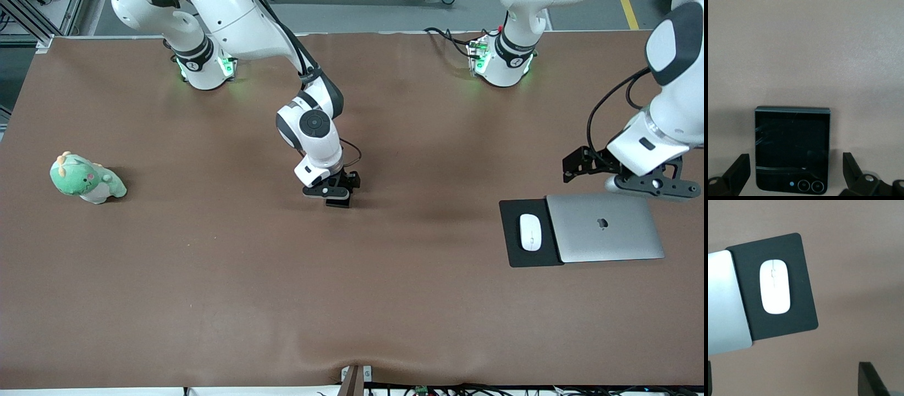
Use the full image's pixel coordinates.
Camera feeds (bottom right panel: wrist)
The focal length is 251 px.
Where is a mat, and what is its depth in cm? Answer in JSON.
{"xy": [799, 316], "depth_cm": 53.4}
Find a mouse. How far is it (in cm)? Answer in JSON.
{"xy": [774, 287], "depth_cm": 50.9}
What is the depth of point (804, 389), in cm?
55.3
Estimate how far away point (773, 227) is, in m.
0.514
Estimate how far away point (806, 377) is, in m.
0.550
